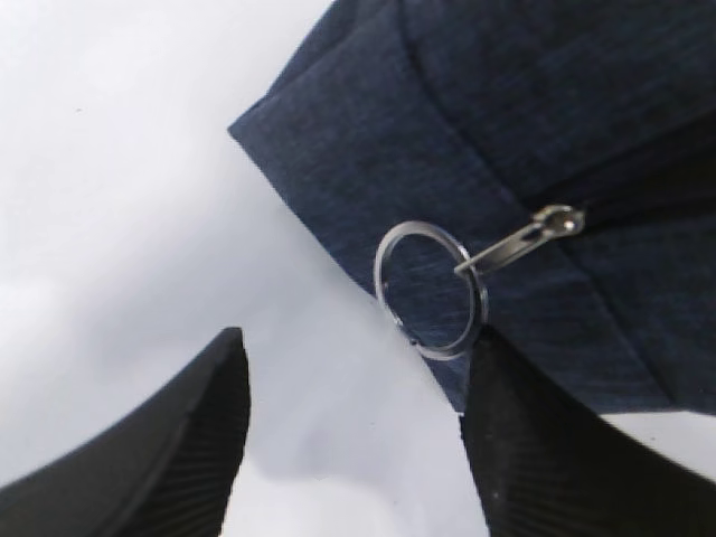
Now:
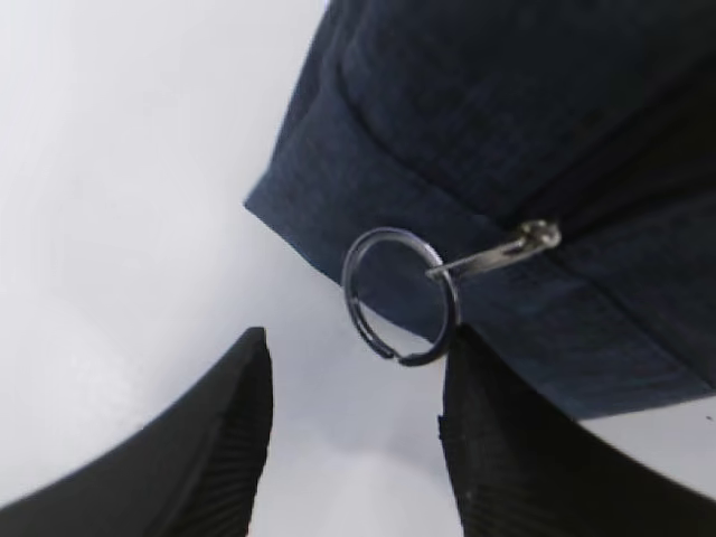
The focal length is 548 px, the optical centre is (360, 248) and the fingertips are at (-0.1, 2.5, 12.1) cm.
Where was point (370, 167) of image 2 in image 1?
[407, 112]
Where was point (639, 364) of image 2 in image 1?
[609, 367]
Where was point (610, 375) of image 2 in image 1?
[576, 373]
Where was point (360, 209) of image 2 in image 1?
[377, 154]
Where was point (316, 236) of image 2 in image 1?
[310, 175]
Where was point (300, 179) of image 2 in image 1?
[313, 111]
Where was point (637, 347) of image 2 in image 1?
[614, 350]
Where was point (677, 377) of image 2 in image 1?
[641, 387]
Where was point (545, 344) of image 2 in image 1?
[519, 331]
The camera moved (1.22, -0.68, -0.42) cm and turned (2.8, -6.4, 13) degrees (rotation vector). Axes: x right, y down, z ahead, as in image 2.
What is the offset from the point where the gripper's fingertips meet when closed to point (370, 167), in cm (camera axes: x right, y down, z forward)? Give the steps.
In image 1: (407, 112)
Lens distortion: small
Without the rotation = (407, 112) rotated by (-2.8, 6.4, -13) degrees = (439, 124)
Shift in x = 439 − 370 = 69 px
Pixels from centre = 439 − 360 = 79 px
Depth = (focal length × move right − pixels from centre × move ahead) / shift = (548 × 1.22 − 79 × (-0.42)) / 69 = (668.56 − (-33.18)) / 69 = 701.74 / 69 = 10.2 cm
Right of the camera = (x − centre x) × depth / focal length = (370 − 360) × 10.2 / 548 = 0.2 cm
Down from the camera = (y − centre y) × depth / focal length = (167 − 248) × 10.2 / 548 = -1.5 cm
From the fingertips = (right, down, depth) − fingertips = (0.2, -1.5, 10.2) − (-0.1, 2.5, 12.1) = (0.3, -4.0, -1.9) cm
Between the fingers? no
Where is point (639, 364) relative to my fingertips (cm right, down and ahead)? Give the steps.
In image 1: (609, 367)
Lens distortion: small
Without the rotation = (609, 367) rotated by (-2.8, 6.4, -13) degrees = (715, 333)
Shift in x = 715 − 639 = 76 px
Pixels from centre = 715 − 360 = 355 px
Depth = (focal length × move right − pixels from centre × move ahead) / shift = (548 × 1.22 − 355 × (-0.42)) / 76 = (668.56 − (-149.1)) / 76 = 817.66 / 76 = 10.8 cm
Right of the camera = (x − centre x) × depth / focal length = (639 − 360) × 10.8 / 548 = 5.5 cm
Down from the camera = (y − centre y) × depth / focal length = (364 − 248) × 10.8 / 548 = 2.3 cm
From the fingertips = (right, down, depth) − fingertips = (5.5, 2.3, 10.8) − (-0.1, 2.5, 12.1) = (5.6, -0.2, -1.3) cm
Between the fingers? no
